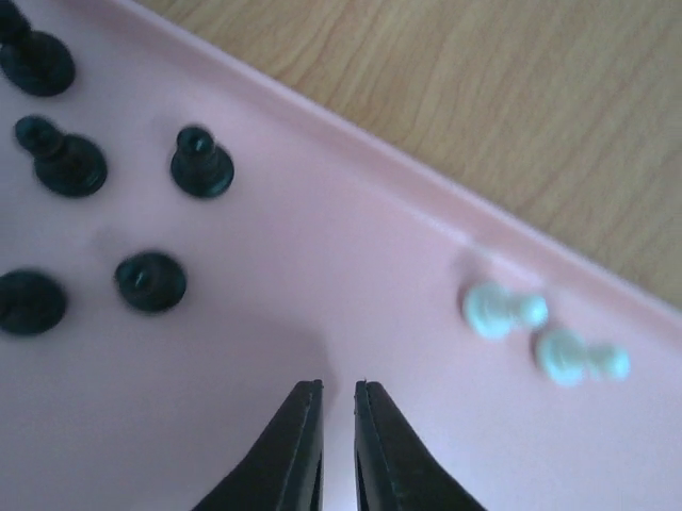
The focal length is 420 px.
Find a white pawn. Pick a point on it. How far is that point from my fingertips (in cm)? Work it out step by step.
Where the fingertips would meet: pixel (340, 407), depth ~ 9.5 cm
White pawn: pixel (493, 309), depth ~ 11.3 cm
Ahead = object depth - fingertip depth = 11.3 - 9.5 = 1.8 cm
Right of the fingertips ~ 4.2 cm
Down from the fingertips ~ -2.0 cm
Distance = sqrt(ahead**2 + right**2 + down**2) = sqrt(1.8**2 + 4.2**2 + (-2.0)**2) = 5.0 cm
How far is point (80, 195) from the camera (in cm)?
9.9
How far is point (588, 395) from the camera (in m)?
0.128
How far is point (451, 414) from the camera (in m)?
0.116
